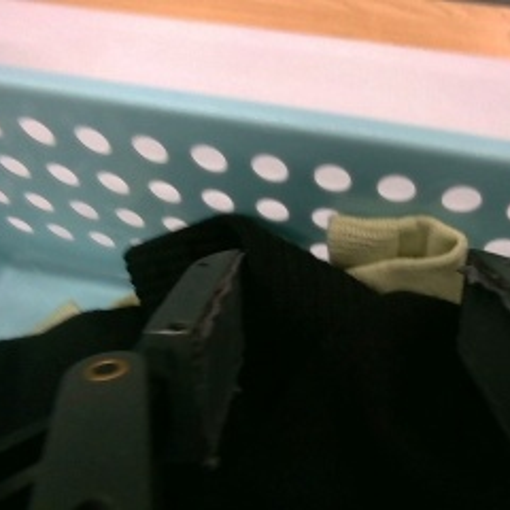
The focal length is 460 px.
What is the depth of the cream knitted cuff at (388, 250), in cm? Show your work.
Physical size ≈ 2.9 cm
Opposite edges: (328, 242), (464, 262)
Apparent size = √((464 − 328)² + (262 − 242)²) = 137 px
Distance = focal length × physical size / apparent size = 460 × 2.9 / 137 = 9.7 cm
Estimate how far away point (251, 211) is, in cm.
10.9
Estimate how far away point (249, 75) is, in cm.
23.5
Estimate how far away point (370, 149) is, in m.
0.100
